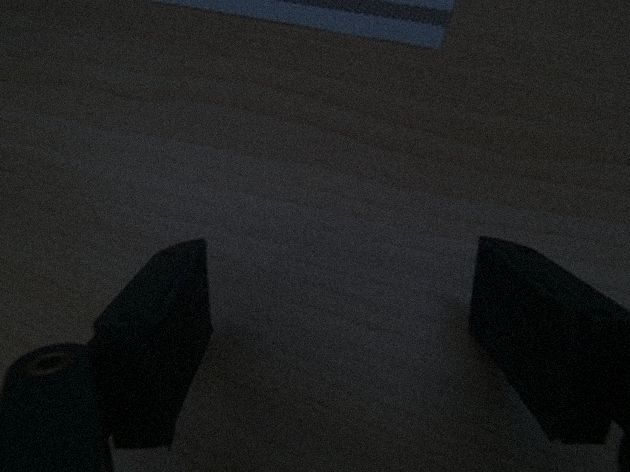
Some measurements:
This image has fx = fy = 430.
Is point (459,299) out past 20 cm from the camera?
no
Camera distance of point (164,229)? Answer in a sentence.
It's roughly 12.4 cm from the lens.
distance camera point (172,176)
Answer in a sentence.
That's 13.4 cm.
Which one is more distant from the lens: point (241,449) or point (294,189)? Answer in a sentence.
That would be point (294,189).
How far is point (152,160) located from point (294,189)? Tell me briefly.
Around 4.8 cm.
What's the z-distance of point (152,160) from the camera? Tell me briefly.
13.8 cm.
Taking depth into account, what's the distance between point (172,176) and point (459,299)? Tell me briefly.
~9.2 cm
